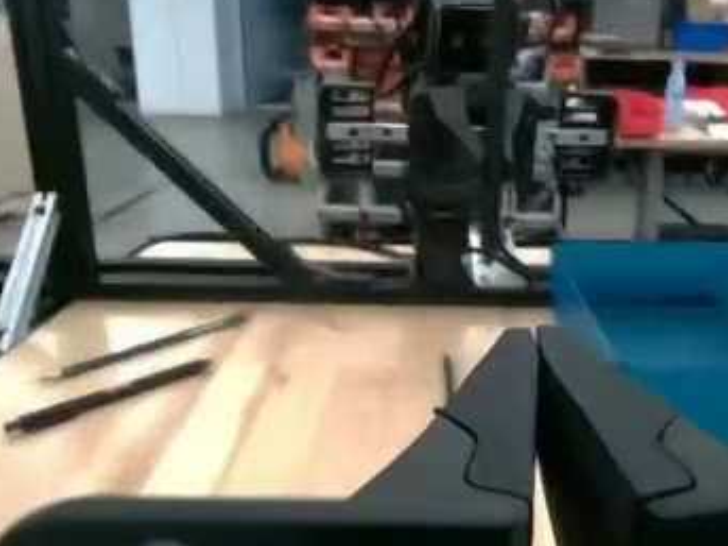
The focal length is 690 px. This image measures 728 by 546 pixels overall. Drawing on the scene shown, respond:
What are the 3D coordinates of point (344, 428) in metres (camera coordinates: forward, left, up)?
(0.480, 0.011, -0.105)

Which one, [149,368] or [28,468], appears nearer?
[28,468]

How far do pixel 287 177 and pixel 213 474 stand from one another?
145.47 inches

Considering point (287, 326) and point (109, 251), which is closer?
point (287, 326)

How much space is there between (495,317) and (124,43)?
17.243ft

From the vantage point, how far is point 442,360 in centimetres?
56.6

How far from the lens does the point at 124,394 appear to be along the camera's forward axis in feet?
1.737

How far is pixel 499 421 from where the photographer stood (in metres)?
0.072

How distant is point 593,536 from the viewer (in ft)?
0.235

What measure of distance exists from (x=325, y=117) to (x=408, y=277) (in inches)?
11.50

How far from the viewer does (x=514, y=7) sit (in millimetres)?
401

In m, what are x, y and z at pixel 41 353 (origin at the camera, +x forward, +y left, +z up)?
(0.601, 0.257, -0.064)

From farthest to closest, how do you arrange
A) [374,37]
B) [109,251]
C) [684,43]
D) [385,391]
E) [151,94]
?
[151,94] → [684,43] → [374,37] → [109,251] → [385,391]

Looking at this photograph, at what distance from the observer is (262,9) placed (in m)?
5.060

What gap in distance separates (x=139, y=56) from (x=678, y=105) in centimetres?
430.4

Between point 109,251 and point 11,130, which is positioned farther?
point 11,130

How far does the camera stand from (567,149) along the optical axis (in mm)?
424

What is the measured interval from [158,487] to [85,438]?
0.266ft

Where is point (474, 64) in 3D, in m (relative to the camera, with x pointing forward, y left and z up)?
(0.416, -0.069, 0.129)

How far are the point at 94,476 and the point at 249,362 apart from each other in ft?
0.511

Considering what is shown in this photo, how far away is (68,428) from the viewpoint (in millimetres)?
497

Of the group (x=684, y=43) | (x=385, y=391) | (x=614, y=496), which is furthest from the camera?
(x=684, y=43)

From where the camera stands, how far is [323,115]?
1.393 feet
